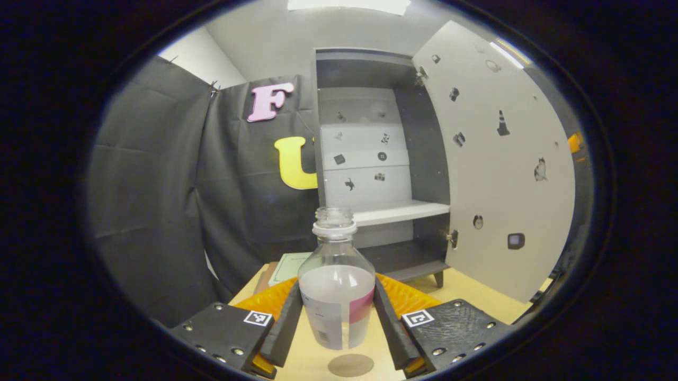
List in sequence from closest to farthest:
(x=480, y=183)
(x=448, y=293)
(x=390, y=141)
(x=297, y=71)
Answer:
(x=480, y=183) → (x=448, y=293) → (x=390, y=141) → (x=297, y=71)

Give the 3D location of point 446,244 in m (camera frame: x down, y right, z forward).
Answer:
(0.184, 0.344, 0.432)

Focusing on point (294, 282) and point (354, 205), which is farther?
point (354, 205)

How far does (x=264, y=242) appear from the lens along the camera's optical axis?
0.796 metres

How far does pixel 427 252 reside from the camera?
1.744 feet

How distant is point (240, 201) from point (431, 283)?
3.180 ft

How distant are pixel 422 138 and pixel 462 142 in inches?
8.65

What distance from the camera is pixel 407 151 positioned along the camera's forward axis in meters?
0.682

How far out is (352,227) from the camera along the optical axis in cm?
11.1

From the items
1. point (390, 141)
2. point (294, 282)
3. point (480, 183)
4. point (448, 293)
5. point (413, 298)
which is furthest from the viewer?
point (390, 141)

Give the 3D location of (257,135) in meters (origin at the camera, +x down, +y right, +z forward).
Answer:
(-0.363, -0.446, 0.812)

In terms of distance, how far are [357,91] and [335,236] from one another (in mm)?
821

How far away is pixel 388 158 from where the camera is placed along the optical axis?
680 mm

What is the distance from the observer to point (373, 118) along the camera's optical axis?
679 millimetres

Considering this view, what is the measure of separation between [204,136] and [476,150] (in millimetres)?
1266

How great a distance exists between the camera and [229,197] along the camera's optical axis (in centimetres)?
75.8

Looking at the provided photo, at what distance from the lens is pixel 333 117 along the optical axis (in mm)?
673

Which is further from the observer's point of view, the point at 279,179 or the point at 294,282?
the point at 279,179

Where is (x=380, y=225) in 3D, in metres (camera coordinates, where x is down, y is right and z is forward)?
(0.151, 0.176, 0.669)

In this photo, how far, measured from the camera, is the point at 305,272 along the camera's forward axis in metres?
0.109

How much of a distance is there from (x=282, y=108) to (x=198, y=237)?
956 millimetres

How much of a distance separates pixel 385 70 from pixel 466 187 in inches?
21.71

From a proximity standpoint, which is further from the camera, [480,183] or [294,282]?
[480,183]
